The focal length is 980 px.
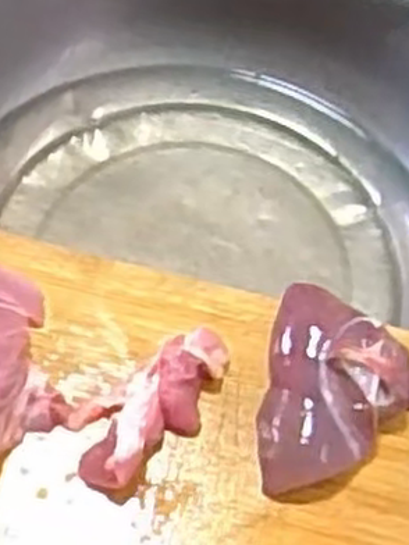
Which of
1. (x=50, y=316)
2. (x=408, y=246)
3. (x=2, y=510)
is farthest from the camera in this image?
(x=408, y=246)

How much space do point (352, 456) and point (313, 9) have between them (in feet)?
1.177

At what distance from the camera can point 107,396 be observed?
0.440 metres

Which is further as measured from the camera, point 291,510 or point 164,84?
point 164,84

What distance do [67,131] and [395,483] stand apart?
0.349 metres

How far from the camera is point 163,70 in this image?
0.698 metres

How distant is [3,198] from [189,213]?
12.6 centimetres

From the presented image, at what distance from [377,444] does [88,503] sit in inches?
5.00

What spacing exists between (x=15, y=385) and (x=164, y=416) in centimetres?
6.5

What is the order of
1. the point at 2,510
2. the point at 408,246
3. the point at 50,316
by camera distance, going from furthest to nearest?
the point at 408,246 > the point at 50,316 > the point at 2,510

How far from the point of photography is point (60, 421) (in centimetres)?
43.4

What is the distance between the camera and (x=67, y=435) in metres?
0.432

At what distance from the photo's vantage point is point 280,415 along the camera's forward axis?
0.437 meters

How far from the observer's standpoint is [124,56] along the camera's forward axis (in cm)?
69.4

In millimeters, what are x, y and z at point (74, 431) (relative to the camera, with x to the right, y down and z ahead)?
(-56, 68, 433)

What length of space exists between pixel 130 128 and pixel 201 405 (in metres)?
0.291

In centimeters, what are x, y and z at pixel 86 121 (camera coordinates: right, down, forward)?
(-8.3, -10.6, 68.1)

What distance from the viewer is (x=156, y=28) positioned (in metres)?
0.698

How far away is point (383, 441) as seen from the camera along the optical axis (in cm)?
44.3

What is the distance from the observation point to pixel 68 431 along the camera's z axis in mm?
433

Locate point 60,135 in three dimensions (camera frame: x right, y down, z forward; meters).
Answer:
(-0.100, -0.095, 0.669)

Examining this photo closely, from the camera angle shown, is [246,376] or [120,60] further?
[120,60]
